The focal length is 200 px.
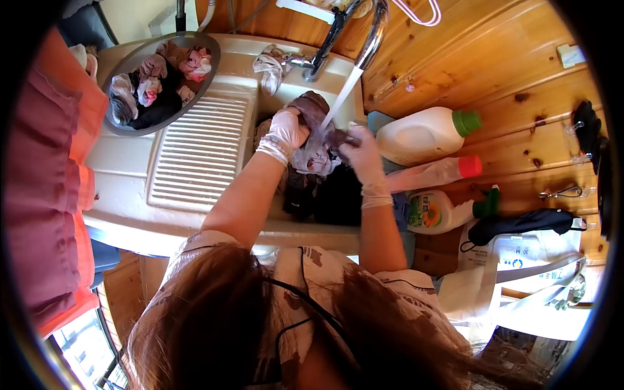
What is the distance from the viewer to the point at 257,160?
0.349 meters

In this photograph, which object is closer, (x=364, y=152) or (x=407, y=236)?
(x=364, y=152)

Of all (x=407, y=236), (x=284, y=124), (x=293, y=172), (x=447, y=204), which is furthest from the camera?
(x=293, y=172)

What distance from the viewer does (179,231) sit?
383 millimetres

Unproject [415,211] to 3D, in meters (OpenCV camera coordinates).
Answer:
(0.292, 0.056, 0.487)

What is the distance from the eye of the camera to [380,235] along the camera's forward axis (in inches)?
13.76

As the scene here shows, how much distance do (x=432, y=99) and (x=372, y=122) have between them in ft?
0.610

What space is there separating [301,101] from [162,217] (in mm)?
401

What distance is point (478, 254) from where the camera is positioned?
0.289 meters

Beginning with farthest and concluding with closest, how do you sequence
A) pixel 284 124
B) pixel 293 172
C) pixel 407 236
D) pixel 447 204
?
pixel 293 172 > pixel 407 236 > pixel 447 204 > pixel 284 124

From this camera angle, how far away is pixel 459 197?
406mm

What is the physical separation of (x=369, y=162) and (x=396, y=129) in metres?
0.114

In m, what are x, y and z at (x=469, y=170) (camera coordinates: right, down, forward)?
(0.312, -0.040, 0.290)

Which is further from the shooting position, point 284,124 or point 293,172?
point 293,172

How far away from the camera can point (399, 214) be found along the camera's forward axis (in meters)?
0.494

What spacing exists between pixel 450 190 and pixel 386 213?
0.242 meters

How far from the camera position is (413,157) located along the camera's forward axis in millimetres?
445

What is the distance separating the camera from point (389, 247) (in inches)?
13.44

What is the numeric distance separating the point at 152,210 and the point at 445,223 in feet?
2.265

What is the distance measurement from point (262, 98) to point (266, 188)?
0.374 m

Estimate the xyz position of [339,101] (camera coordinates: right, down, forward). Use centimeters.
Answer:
(5.6, -15.9, 32.7)

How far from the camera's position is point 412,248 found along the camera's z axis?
0.511 metres
